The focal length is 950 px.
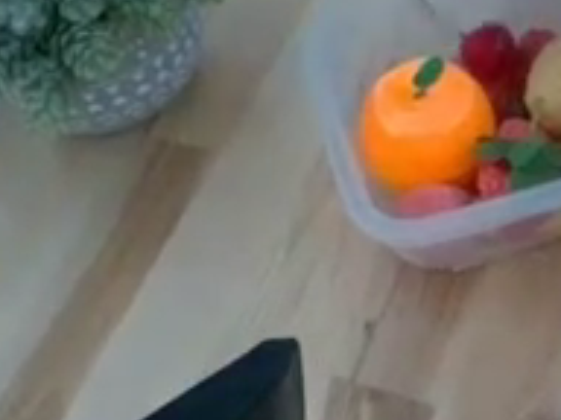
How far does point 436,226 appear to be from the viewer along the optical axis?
1.034 ft

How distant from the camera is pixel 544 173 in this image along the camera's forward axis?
0.326m

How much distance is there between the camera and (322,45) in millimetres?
376

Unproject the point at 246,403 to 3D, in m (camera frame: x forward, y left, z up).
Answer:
(0.087, 0.003, -0.018)

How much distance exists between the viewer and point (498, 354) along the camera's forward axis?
0.337m

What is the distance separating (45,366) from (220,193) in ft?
0.323

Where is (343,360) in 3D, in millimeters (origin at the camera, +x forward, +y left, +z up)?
(352, -25, -56)

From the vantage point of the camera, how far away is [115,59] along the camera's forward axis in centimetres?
36.3

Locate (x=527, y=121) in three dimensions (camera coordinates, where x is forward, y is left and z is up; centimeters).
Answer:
(36.1, -9.7, 3.5)

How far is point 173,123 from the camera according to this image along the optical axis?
17.42 inches

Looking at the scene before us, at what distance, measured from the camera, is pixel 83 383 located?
14.77 inches

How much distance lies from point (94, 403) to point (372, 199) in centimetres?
13.2

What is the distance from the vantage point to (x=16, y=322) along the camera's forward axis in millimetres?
400

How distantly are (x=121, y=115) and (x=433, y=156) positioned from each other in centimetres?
14.6

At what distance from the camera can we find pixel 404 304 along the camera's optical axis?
35.9 centimetres

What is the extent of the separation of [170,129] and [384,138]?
12.5 centimetres
